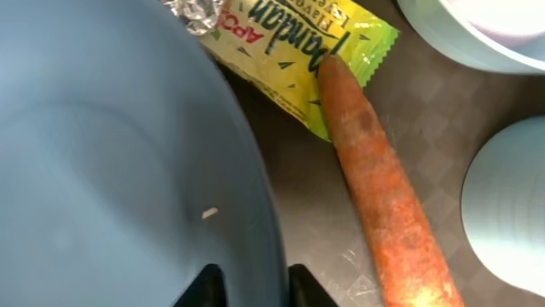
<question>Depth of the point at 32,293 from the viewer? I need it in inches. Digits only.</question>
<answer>5.1</answer>
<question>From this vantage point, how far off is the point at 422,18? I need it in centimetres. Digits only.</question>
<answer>14.0</answer>
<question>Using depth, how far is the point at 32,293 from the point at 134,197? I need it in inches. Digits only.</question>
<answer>2.2</answer>
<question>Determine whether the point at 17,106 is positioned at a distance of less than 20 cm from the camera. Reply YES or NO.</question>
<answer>YES</answer>
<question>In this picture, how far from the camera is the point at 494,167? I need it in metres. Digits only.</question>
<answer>0.149</answer>
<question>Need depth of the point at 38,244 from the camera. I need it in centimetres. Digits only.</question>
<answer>12.9</answer>
